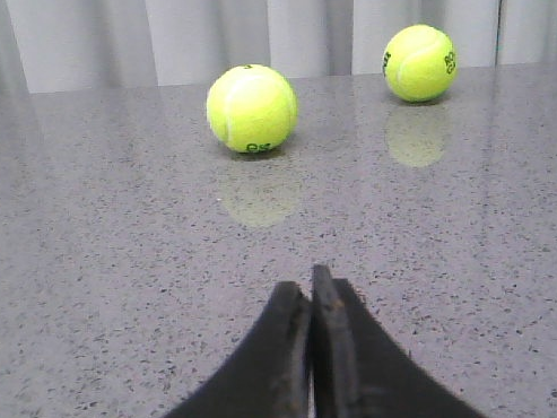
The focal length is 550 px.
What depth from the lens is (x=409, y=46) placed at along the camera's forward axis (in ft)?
1.63

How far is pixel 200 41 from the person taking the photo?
2.162 feet

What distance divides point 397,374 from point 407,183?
0.30 metres

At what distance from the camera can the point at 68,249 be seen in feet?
1.10

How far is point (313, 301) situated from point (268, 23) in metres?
0.57

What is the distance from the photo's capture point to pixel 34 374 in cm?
24.0

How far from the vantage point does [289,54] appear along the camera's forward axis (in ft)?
2.13

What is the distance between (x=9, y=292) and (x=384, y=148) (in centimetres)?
27.4

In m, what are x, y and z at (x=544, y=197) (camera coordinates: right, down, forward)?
(0.162, -0.007, 0.331)

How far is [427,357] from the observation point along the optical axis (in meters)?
0.22

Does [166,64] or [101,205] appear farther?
[166,64]

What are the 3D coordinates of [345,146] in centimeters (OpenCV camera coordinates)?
(5.4, -5.1, 44.5)

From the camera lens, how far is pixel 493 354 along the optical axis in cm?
21.9

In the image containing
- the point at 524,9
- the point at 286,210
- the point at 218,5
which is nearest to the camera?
the point at 286,210

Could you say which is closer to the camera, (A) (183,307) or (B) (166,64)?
(A) (183,307)

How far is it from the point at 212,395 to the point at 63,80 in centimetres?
70.4

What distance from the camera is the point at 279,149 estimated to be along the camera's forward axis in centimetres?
45.5

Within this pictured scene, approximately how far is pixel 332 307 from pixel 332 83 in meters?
0.56

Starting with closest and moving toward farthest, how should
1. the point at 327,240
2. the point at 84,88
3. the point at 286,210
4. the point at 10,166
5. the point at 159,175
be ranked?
the point at 327,240
the point at 286,210
the point at 159,175
the point at 10,166
the point at 84,88

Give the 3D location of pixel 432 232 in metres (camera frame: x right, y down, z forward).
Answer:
(0.087, 0.013, 0.309)

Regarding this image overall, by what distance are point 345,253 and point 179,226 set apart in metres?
0.11

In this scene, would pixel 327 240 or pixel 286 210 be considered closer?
pixel 327 240

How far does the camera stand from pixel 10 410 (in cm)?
22.3
